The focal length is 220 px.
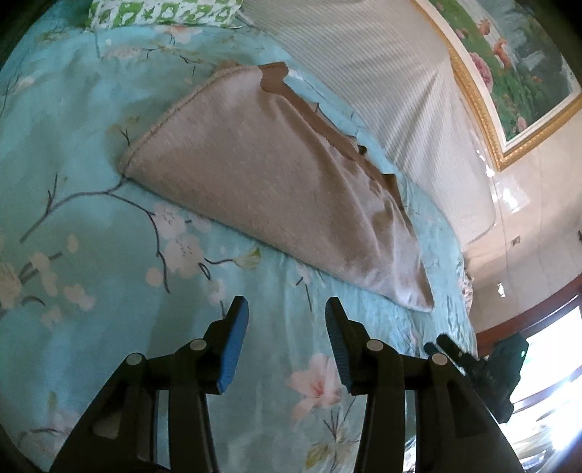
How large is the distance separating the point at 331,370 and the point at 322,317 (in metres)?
0.05

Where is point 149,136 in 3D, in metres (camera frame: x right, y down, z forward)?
(-0.100, -0.079, 0.127)

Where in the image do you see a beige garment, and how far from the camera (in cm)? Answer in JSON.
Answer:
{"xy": [276, 189], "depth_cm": 19.4}

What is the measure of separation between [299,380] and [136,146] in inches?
8.28

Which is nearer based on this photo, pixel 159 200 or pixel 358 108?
pixel 159 200

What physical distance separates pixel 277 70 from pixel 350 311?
36.3cm

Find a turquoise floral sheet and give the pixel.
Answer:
[91, 153]

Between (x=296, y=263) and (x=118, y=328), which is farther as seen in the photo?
(x=296, y=263)

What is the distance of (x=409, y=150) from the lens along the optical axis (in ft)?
1.94

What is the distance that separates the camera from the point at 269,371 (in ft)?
0.45

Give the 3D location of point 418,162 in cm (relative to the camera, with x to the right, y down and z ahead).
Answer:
(43.7, -27.2, 61.9)

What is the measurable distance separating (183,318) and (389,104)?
67.3 centimetres

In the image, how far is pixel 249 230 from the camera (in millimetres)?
175

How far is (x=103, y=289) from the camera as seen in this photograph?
0.09m

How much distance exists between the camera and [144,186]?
12.9 cm

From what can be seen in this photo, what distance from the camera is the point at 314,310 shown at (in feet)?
0.61

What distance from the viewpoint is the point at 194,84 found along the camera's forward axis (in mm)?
194

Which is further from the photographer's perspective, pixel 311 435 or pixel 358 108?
pixel 358 108

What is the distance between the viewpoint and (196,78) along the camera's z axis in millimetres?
199

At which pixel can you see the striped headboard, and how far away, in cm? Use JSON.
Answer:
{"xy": [382, 84], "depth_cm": 45.2}
